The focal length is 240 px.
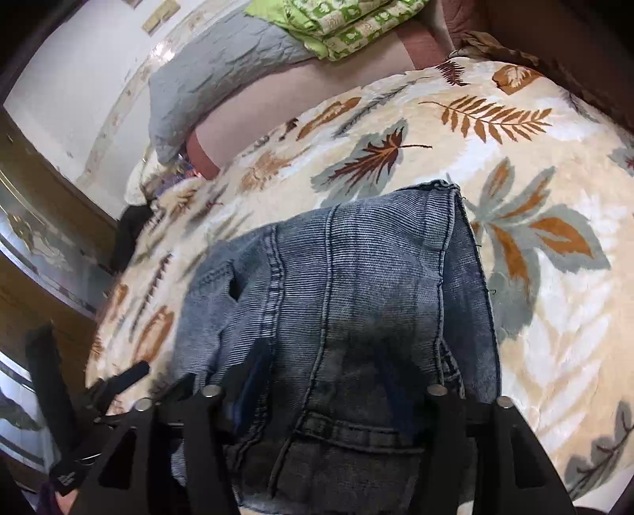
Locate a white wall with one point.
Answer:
(79, 79)

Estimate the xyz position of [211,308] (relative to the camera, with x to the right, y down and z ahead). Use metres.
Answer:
(-0.088, 0.023, 0.181)

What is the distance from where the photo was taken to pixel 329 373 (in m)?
0.111

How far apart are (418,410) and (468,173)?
196 millimetres

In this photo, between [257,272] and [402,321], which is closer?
[402,321]

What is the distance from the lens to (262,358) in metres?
0.103

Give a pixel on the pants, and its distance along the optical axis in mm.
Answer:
[356,277], 130 mm

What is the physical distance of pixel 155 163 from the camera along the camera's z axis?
0.628 metres

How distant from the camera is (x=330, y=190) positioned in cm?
26.2

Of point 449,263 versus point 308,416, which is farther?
point 449,263

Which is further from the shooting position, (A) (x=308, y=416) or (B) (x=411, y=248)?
(B) (x=411, y=248)

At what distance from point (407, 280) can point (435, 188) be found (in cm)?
5.5

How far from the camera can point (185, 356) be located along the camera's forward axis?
0.598 ft

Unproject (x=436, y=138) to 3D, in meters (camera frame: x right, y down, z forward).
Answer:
(0.129, -0.157, 0.216)

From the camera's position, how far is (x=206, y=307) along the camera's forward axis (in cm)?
18.7

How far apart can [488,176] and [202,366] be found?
0.278 meters

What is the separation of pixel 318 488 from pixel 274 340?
83mm

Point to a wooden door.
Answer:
(35,221)

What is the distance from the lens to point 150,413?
60 mm

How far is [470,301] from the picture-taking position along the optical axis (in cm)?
11.6
